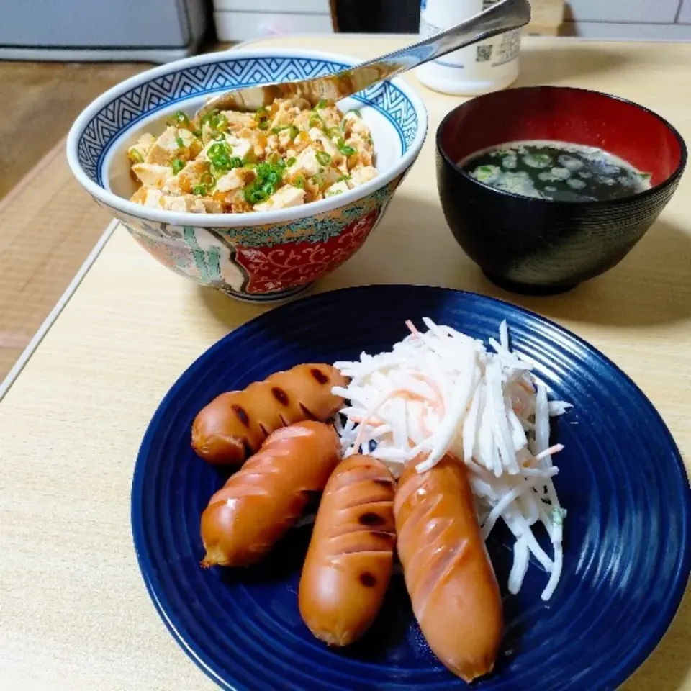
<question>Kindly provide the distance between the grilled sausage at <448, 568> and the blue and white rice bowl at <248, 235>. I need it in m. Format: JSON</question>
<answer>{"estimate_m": 0.155}</answer>
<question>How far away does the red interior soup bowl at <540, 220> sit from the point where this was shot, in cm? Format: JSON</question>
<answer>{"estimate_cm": 45.8}</answer>
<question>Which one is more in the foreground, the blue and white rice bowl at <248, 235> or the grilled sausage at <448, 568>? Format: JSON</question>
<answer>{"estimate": "grilled sausage"}</answer>
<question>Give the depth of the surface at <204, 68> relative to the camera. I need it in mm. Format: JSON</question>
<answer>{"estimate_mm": 534}</answer>
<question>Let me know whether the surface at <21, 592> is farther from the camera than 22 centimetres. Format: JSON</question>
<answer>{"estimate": true}</answer>
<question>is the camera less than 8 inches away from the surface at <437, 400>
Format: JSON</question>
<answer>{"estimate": false}</answer>
